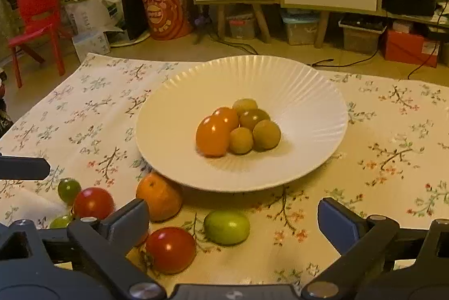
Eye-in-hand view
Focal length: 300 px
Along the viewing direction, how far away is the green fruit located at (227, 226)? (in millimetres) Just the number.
218

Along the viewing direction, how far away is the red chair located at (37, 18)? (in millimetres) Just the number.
1392

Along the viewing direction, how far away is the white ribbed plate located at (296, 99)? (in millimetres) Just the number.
328

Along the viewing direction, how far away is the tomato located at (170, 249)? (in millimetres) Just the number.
202

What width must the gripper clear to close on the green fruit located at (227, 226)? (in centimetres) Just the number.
3.6

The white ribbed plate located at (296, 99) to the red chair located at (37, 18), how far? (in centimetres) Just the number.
172.7

